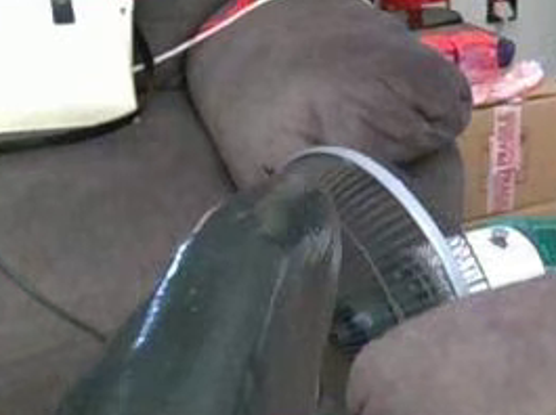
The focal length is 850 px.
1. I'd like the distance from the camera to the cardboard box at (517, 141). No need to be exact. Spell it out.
forty-six inches
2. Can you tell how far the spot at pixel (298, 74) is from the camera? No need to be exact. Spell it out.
thirty-seven inches
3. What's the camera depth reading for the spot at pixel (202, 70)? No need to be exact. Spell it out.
forty-five inches
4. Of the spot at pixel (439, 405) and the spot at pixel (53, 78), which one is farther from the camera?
the spot at pixel (53, 78)
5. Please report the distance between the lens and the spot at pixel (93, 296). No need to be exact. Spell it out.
thirty-five inches
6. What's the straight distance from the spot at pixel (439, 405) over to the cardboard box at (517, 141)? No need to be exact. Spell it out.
thirty-one inches
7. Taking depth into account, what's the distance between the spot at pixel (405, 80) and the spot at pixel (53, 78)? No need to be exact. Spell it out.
nineteen inches
